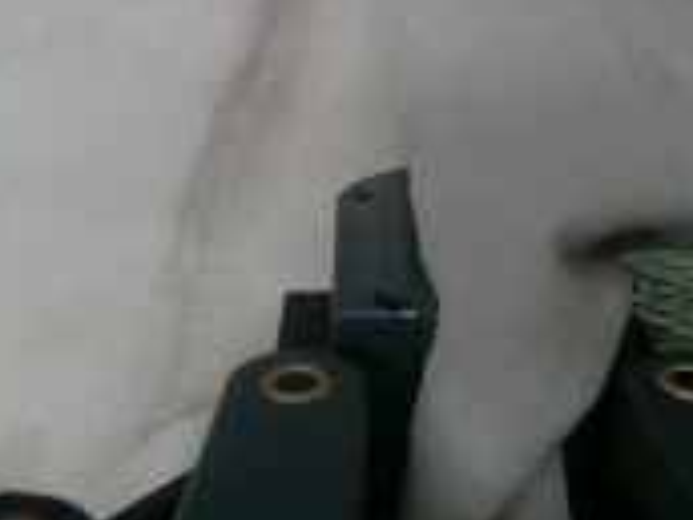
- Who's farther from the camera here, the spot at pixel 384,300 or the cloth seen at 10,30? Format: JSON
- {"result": "cloth seen at 10,30"}
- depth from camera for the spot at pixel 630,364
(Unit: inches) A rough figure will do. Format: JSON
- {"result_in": 3}
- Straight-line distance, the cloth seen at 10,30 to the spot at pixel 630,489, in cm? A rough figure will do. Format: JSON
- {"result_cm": 11}
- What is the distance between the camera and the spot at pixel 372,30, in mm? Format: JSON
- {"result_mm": 103}
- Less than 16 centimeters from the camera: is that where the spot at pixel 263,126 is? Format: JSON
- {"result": true}
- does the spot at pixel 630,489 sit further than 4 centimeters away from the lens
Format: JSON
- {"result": true}
